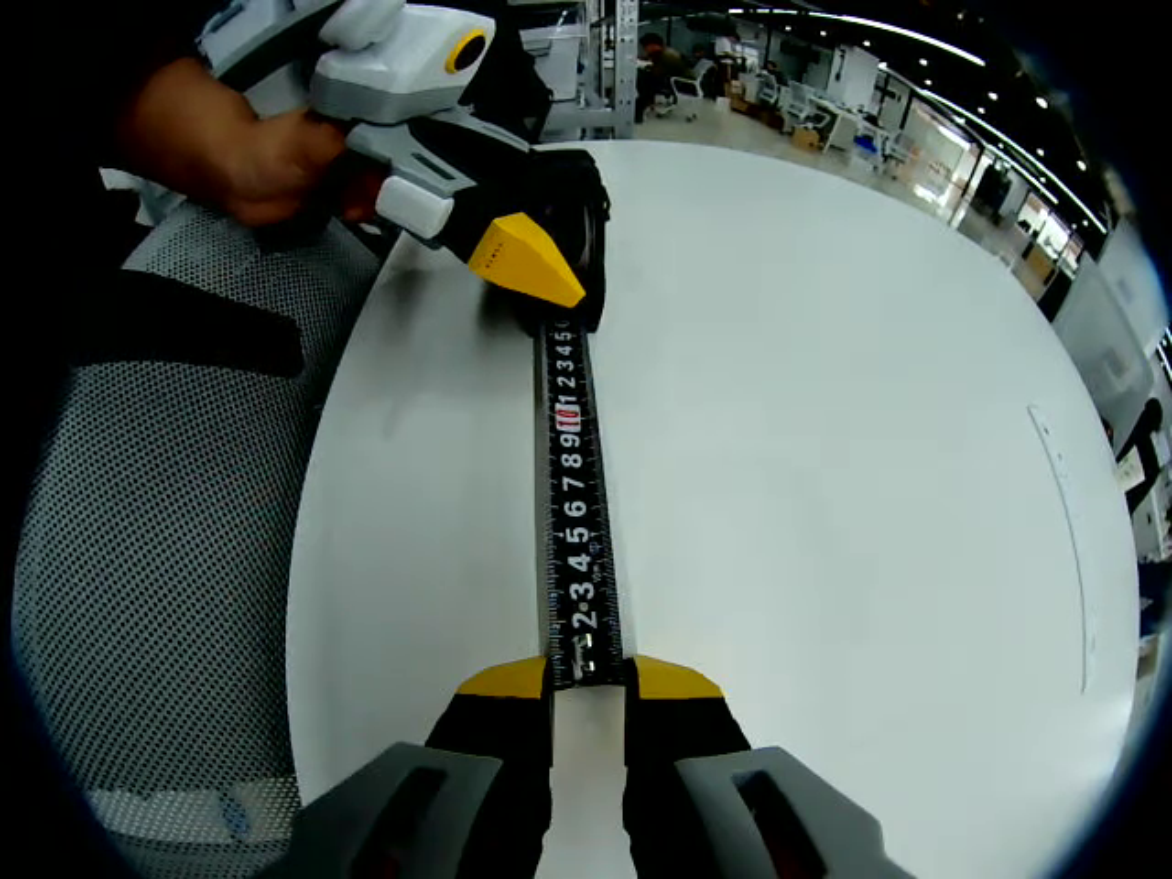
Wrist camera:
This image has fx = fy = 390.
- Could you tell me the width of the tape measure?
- 0.023 m
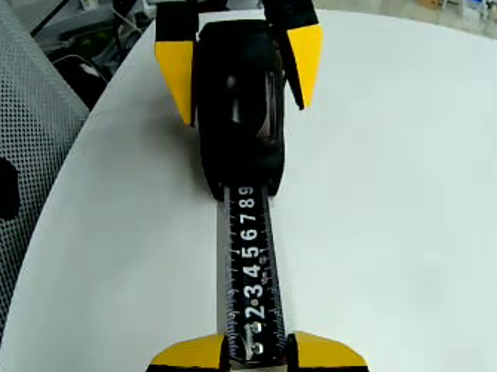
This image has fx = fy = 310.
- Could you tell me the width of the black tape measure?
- 0.021 m
